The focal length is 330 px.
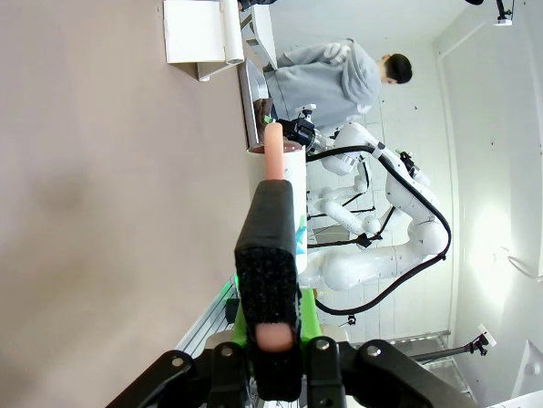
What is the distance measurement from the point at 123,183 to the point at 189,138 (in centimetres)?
19.2

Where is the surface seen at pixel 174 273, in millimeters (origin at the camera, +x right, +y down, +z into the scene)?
(-119, 83, 383)

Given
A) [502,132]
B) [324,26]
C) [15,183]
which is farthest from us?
[324,26]

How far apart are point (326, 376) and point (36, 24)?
0.286m

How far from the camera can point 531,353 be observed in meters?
1.910

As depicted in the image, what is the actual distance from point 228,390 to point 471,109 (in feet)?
12.036

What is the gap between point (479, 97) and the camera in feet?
8.803

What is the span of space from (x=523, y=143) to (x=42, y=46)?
289.0cm

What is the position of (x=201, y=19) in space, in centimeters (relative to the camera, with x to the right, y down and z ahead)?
(-10.1, -26.8, 42.1)

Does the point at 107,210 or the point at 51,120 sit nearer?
the point at 51,120

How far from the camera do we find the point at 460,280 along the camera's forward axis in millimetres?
3599

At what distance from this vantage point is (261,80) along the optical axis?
110.4cm

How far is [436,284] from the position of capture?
12.683 ft

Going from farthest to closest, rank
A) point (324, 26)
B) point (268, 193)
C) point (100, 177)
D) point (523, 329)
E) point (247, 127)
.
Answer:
point (324, 26) > point (523, 329) > point (247, 127) > point (100, 177) > point (268, 193)

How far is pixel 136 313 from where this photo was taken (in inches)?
11.46

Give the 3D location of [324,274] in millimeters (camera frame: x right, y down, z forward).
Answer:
(176, 230, 1055)

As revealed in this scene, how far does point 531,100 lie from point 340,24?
7.584 ft

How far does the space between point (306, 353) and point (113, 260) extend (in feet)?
0.747

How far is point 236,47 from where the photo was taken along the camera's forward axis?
434 millimetres

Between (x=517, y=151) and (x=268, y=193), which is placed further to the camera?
(x=517, y=151)

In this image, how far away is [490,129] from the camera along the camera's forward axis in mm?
2571

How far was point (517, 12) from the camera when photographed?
169.1cm

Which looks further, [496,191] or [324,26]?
[324,26]
